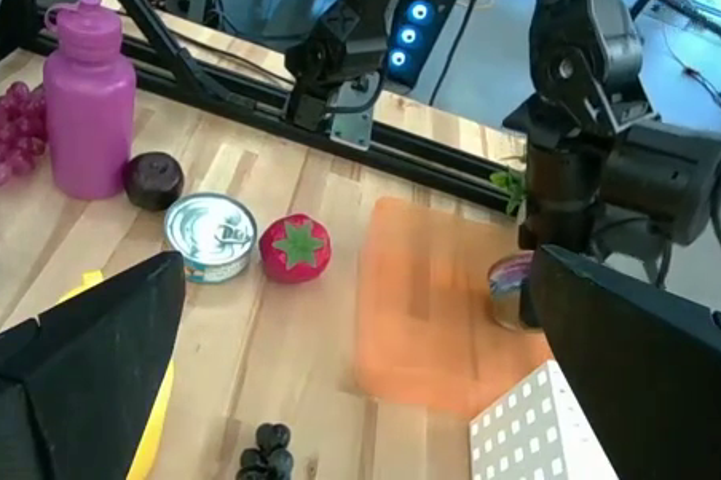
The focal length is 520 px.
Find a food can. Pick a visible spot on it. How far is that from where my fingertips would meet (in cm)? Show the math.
Where the fingertips would meet: pixel (371, 277), depth ~ 10.9 cm
Food can: pixel (208, 222), depth ~ 48.1 cm
Ahead = object depth - fingertip depth = 48.1 - 10.9 = 37.2 cm
Right of the fingertips ~ -11.5 cm
Down from the fingertips ~ 1.3 cm
Distance = sqrt(ahead**2 + right**2 + down**2) = sqrt(37.2**2 + (-11.5)**2 + 1.3**2) = 39.0 cm
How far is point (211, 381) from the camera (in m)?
0.414
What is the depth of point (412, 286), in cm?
54.1
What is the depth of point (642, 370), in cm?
7.6
